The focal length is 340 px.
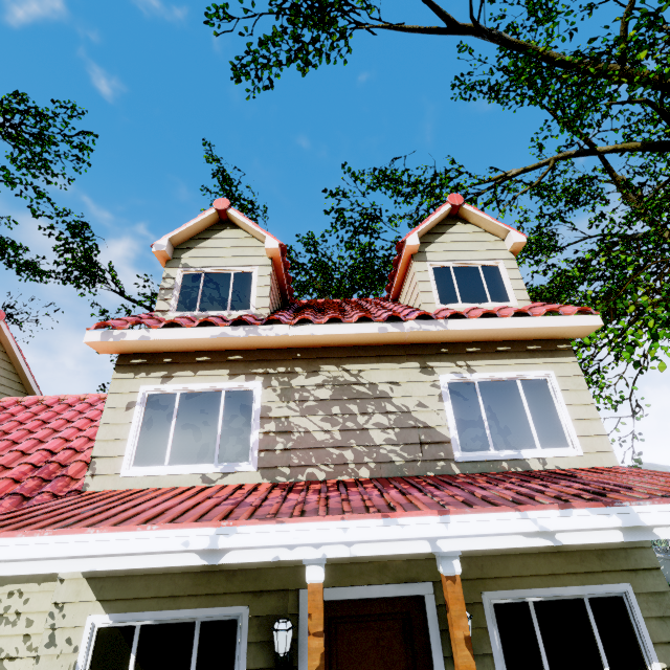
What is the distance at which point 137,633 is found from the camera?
415cm

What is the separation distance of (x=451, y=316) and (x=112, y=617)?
261 inches

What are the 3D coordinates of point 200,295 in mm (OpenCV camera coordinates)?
(-2580, -753, 6426)

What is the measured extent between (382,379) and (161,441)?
3.65m

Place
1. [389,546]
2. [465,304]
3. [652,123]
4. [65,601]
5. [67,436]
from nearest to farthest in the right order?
[389,546] → [65,601] → [465,304] → [67,436] → [652,123]

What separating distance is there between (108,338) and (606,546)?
798 centimetres

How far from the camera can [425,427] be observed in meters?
5.33

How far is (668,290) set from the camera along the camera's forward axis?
25.7 feet

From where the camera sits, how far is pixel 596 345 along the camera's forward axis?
1369 centimetres

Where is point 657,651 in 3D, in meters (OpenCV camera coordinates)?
(3.98, 3.90, 4.13)

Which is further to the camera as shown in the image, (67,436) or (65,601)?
(67,436)

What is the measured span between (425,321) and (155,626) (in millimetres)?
5604

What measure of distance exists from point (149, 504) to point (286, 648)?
230 cm

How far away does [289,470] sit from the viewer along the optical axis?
5012mm

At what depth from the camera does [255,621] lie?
13.8 feet

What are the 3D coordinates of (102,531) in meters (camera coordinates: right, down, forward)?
(-2.00, 1.69, 2.88)

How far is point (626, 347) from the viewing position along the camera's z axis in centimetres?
646

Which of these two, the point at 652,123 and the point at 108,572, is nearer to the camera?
the point at 108,572

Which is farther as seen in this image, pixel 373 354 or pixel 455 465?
pixel 373 354

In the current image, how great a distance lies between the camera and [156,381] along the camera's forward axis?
5.61m

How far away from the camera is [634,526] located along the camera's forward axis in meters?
3.02

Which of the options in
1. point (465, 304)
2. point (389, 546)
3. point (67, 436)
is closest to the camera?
point (389, 546)

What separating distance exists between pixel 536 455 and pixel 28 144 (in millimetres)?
31883
